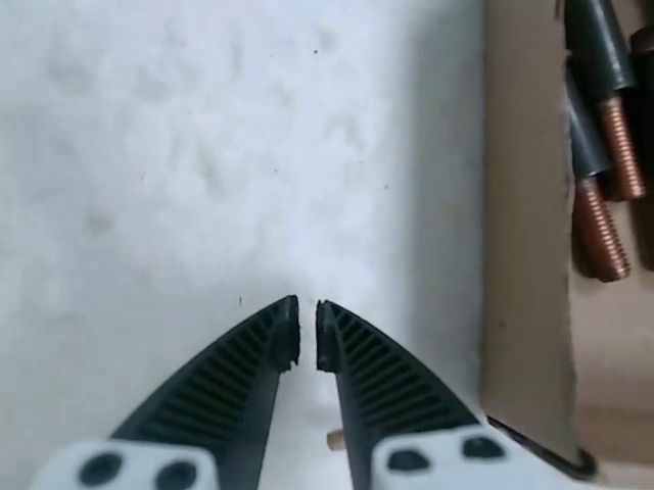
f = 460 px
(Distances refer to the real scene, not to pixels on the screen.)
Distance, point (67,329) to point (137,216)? That's roughly 4cm.
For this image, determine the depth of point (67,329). Roughly 15cm.
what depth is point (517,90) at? Looks like 14cm.
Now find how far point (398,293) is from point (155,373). I'd say 8cm.
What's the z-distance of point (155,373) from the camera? Looks like 15cm.
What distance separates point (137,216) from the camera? 15cm, roughly.
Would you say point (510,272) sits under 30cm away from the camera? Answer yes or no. Yes
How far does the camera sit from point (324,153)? I'd estimate 16cm.
